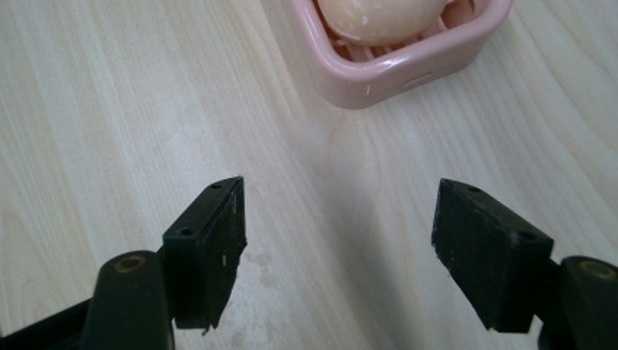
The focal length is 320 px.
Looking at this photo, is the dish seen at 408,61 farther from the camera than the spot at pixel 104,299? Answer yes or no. yes
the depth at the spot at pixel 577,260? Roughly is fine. Maybe 6 centimetres.
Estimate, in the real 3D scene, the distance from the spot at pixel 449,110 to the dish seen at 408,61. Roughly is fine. 4 centimetres or so.
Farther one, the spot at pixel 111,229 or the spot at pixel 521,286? Farther: the spot at pixel 111,229
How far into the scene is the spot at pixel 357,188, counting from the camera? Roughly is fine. The spot at pixel 357,188 sits about 15 centimetres away.
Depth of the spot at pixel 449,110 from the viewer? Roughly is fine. Depth: 16 centimetres.
